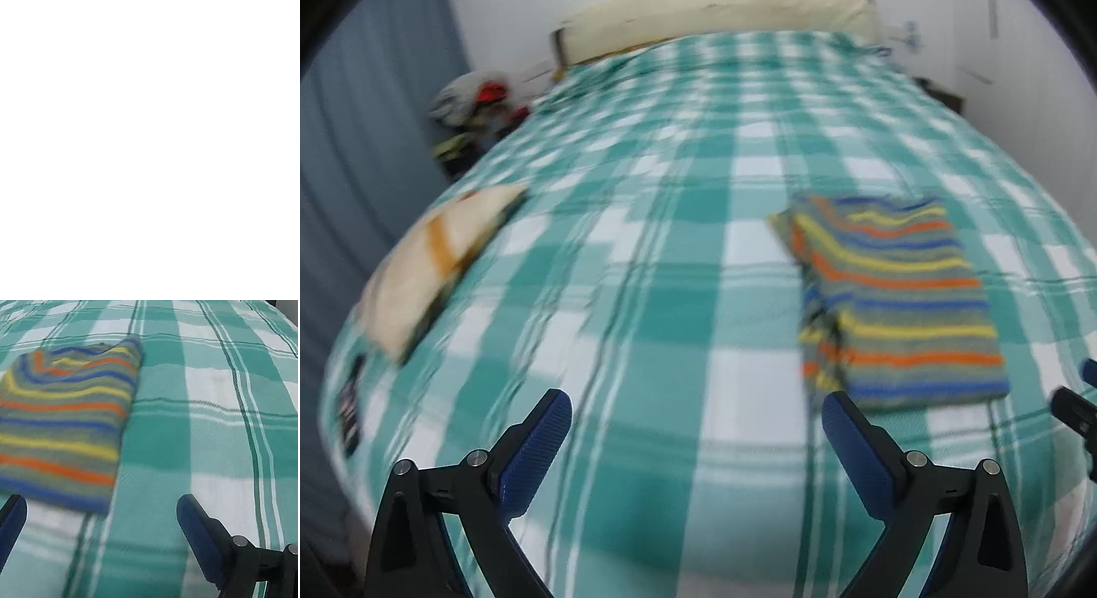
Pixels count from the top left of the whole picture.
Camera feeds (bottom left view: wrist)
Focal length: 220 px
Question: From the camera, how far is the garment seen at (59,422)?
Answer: Approx. 22.2 centimeters

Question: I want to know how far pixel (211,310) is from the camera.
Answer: Approx. 46.6 centimeters

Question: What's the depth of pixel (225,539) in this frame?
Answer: Approx. 7.9 centimeters

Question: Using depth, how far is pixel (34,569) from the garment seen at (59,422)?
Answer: Approx. 15.8 centimeters

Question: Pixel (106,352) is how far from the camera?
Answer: Approx. 30.3 centimeters

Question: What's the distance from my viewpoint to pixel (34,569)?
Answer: Approx. 15.1 centimeters

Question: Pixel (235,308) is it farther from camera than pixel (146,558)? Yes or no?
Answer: Yes

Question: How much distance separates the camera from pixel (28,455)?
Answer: Approx. 19.9 centimeters

